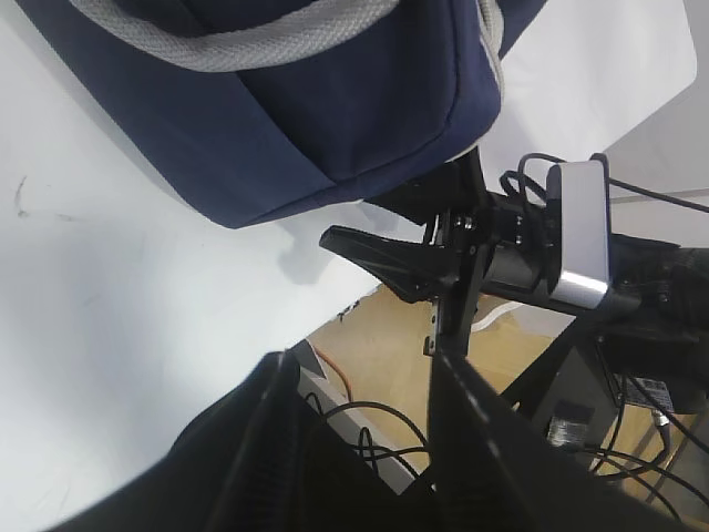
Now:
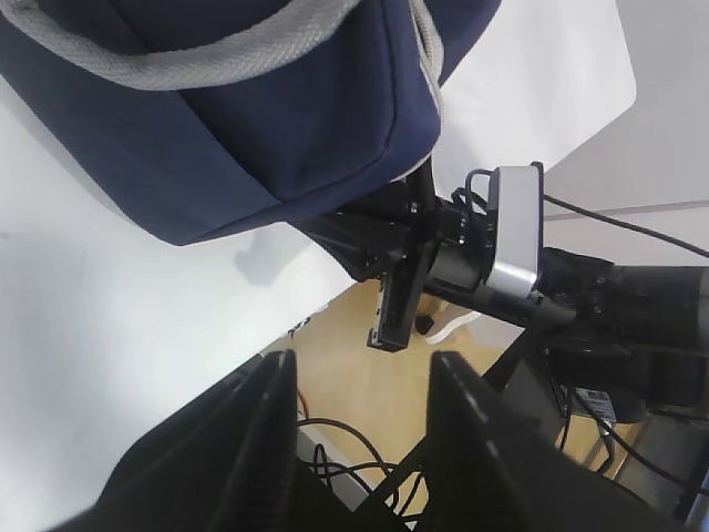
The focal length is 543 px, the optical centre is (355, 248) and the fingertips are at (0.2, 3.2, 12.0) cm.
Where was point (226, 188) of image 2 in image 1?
[281, 173]
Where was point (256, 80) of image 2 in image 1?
[314, 59]
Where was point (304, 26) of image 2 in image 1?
[364, 1]
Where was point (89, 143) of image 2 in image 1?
[148, 127]
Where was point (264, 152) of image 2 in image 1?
[319, 133]
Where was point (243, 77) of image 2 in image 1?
[302, 55]
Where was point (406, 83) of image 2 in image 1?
[468, 57]
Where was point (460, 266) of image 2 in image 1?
[517, 266]
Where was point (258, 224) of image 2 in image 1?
[311, 206]
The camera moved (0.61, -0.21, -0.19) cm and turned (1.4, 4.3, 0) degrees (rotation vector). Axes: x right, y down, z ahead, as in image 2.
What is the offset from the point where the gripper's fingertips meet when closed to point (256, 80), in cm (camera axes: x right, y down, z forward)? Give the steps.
Same point in image 1: (314, 59)
Lens distortion: small
Corrected for the turn = (314, 59) rotated by (-1.4, -4.3, 0) degrees = (273, 72)
Parallax in x = 273 − 256 = 17 px
Pixels from centre = 273 − 355 = -82 px
Depth = (focal length × move right − pixels from centre × move ahead) ÷ parallax = (543 × 0.61 − (-82) × (-0.19)) ÷ 17 = (331.23 − 15.58) ÷ 17 = 315.65 ÷ 17 = 18.6 cm
Right of the camera = (x − centre x) × depth ÷ focal length = (256 − 355) × 18.6 ÷ 543 = -3.4 cm
Down from the camera = (y − centre y) × depth ÷ focal length = (80 − 248) × 18.6 ÷ 543 = -5.8 cm
From the fingertips = (right, down, depth) − fingertips = (-3.4, -5.8, 18.6) − (0.2, 3.2, 12.0) = (-3.6, -9.0, 6.6) cm
Is that point where the fingertips would close? no
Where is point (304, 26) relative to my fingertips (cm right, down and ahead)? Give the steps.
Same point in image 1: (364, 1)
Lens distortion: small
Corrected for the turn = (364, 1) rotated by (-1.4, -4.3, 0) degrees = (323, 16)
Parallax in x = 323 − 304 = 19 px
Pixels from centre = 323 − 355 = -32 px
Depth = (focal length × move right − pixels from centre × move ahead) ÷ parallax = (543 × 0.61 − (-32) × (-0.19)) ÷ 19 = (331.23 − 6.08) ÷ 19 = 325.15 ÷ 19 = 17.1 cm
Right of the camera = (x − centre x) × depth ÷ focal length = (304 − 355) × 17.1 ÷ 543 = -1.6 cm
Down from the camera = (y − centre y) × depth ÷ focal length = (26 − 248) × 17.1 ÷ 543 = -7.0 cm
From the fingertips = (right, down, depth) − fingertips = (-1.6, -7.0, 17.1) − (0.2, 3.2, 12.0) = (-1.8, -10.2, 5.1) cm
Is that point where the fingertips would close? no
